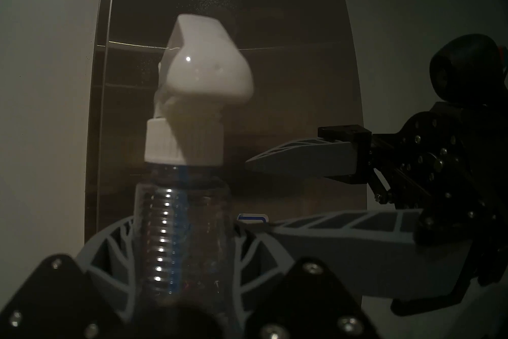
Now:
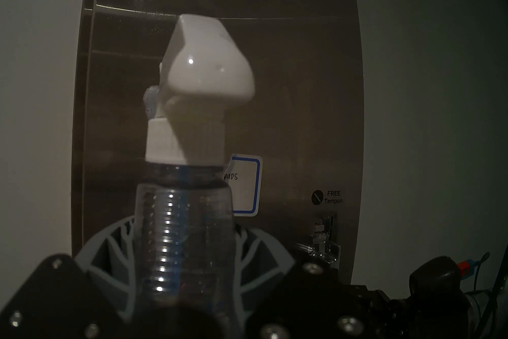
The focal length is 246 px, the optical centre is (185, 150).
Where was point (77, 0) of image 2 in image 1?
[90, 37]
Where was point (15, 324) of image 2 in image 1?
on the gripper
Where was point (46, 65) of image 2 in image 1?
[63, 97]
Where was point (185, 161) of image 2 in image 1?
moved
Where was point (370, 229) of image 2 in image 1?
hidden
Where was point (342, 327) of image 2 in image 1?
on the gripper
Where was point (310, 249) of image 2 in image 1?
hidden
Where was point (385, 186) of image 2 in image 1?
hidden
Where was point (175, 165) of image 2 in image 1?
moved
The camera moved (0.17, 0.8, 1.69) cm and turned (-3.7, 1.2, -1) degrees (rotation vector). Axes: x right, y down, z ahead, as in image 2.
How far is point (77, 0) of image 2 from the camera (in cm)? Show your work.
In image 1: (90, 37)
Lens distortion: too large to triangulate
Depth ≈ 21.1 cm
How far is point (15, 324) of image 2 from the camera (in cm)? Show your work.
In image 1: it moves with the camera, so can't triangulate
Depth ≈ 5.2 cm
